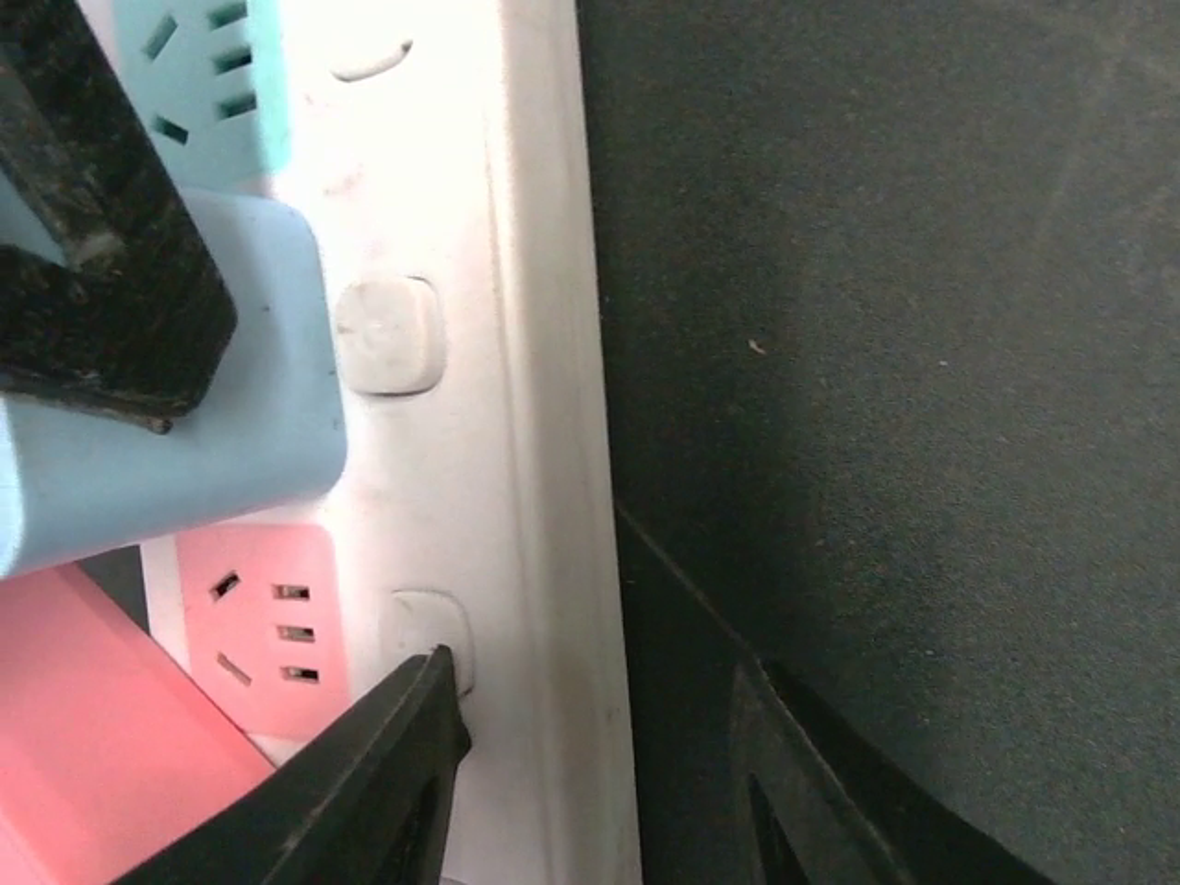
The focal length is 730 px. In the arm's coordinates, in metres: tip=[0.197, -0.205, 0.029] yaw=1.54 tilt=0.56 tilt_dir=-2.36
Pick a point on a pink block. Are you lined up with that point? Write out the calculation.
Pink block: pixel (120, 756)
Where the gripper would land: (598, 695)
Gap right in the image ≈ -0.060 m
Gap up in the image ≈ -0.011 m
Image right, in the arm's axes = (cos(yaw), sin(yaw)) = (cos(1.54), sin(1.54)) = (0.031, 1.000)
Image up, in the arm's axes = (-sin(yaw), cos(yaw)) = (-1.000, 0.031)
Move = gap right × image right + gap up × image up = -0.060 × (0.031, 1.000) + (-0.011) × (-1.000, 0.031) = (0.009, -0.060) m
Target = tip + move = (0.197, -0.205) + (0.009, -0.060) = (0.206, -0.265) m
Length of the move = √(0.009² + (-0.060)²) = 0.061 m
Lined up (within 0.02 m)? 0.061 ≥ 0.02, so no
